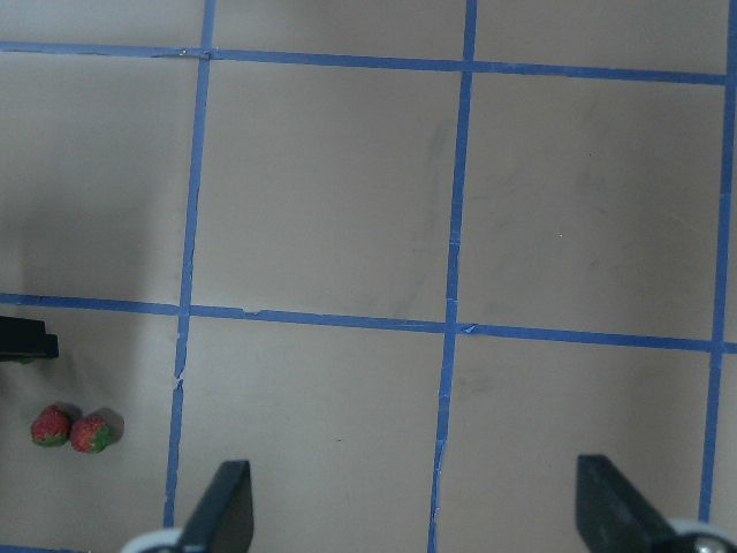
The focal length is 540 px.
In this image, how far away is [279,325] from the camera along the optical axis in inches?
19.26

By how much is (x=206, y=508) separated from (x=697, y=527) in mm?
509

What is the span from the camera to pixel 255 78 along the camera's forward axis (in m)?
0.492

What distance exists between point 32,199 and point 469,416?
1.479 feet

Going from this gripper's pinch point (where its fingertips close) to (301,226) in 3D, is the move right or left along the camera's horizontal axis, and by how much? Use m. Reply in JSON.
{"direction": "left", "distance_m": 0.075}

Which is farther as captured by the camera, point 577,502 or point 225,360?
point 225,360

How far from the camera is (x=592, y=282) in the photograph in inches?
18.84

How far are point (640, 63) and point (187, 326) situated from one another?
0.474 meters

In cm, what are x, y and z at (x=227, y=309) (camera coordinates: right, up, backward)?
(-13.1, -2.9, -49.1)

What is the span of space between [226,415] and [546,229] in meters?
0.336

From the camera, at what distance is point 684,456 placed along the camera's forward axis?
1.554ft

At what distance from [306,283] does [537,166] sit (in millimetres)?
233

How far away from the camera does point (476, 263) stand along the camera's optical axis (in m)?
0.483

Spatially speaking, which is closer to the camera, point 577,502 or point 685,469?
point 577,502

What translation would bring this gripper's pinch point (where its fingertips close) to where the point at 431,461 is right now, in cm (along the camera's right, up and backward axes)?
(4.3, -10.8, -32.2)

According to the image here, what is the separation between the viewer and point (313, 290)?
0.488 meters

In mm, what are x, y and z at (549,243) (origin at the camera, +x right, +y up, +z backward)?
(161, 31, -480)

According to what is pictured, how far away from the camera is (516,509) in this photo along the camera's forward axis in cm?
47.9

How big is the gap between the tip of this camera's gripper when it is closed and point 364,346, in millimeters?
326

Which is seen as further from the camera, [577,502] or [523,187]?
[523,187]

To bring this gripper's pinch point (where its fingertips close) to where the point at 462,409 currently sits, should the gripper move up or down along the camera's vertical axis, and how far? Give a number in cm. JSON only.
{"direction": "down", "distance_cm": 6.1}

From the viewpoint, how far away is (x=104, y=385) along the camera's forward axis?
0.495 meters

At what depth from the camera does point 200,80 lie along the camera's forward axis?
1.620ft

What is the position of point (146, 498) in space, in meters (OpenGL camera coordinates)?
(-0.206, -0.203, -0.493)

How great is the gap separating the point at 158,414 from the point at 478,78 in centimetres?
42.4
